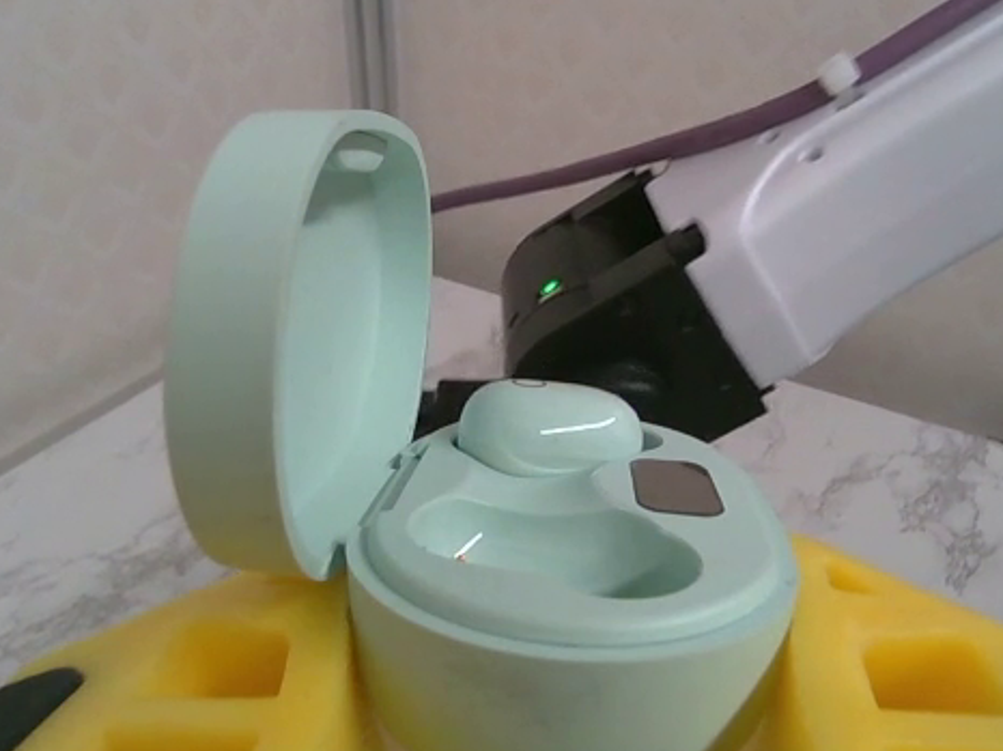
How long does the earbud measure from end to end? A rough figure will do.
22 mm
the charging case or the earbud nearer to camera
the charging case
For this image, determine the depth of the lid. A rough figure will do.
98 mm
